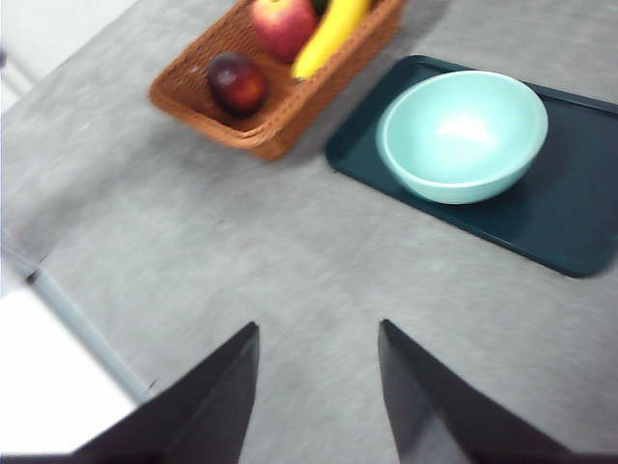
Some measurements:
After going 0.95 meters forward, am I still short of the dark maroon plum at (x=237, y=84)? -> No.
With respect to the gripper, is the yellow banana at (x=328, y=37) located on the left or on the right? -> right
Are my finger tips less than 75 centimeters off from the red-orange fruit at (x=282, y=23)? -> Yes.
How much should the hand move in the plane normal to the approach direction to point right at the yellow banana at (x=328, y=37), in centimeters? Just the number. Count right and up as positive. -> [1.2, 9.5]
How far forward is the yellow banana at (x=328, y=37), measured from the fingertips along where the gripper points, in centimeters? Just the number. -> 39.4
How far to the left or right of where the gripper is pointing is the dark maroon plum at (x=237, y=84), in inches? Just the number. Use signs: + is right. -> -3.3
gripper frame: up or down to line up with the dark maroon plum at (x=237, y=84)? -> up
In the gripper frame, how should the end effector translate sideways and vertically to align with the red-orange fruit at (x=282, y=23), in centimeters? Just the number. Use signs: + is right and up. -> [-3.8, 11.0]
